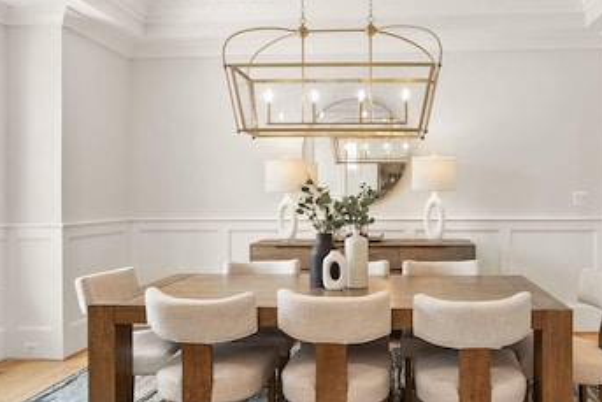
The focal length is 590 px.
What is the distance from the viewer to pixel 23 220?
451 cm

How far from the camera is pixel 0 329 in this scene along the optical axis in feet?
14.7

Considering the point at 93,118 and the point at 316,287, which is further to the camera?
the point at 93,118

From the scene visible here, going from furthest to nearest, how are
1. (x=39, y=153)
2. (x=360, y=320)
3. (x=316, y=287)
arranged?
(x=39, y=153) > (x=316, y=287) > (x=360, y=320)

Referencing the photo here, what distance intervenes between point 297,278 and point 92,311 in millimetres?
1211

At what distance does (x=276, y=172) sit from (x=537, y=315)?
2.80m

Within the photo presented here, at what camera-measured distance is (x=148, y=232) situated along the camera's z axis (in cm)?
562

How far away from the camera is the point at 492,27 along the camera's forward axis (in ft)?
16.4

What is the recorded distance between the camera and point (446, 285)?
3.12 meters

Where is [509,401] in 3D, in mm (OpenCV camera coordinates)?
(851, 812, 2379)

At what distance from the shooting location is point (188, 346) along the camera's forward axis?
99.9 inches

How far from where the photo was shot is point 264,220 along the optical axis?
17.9 feet

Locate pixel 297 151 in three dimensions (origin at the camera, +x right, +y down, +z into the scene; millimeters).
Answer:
(-25, -447, 5352)

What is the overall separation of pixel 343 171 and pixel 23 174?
8.45 feet

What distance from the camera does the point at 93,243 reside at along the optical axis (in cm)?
497

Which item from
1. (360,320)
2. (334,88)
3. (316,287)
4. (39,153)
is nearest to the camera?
(360,320)

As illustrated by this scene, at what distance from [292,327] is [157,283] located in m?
1.19

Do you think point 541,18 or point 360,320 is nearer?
point 360,320

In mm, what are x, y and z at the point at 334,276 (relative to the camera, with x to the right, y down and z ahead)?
(174, 383, 3015)

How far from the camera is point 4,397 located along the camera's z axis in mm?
3668

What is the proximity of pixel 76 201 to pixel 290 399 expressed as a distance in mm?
2893

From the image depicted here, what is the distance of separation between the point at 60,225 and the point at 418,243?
2.74 metres

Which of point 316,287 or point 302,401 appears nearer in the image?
point 302,401
